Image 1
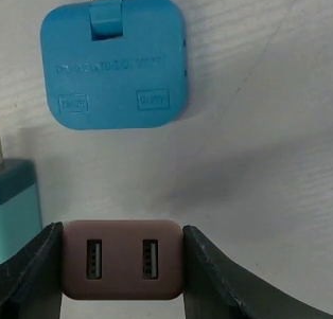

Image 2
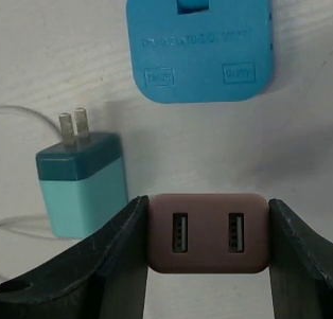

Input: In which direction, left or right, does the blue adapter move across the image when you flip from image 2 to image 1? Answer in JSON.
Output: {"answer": "left"}
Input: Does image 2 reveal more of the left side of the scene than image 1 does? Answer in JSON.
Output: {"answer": "yes"}
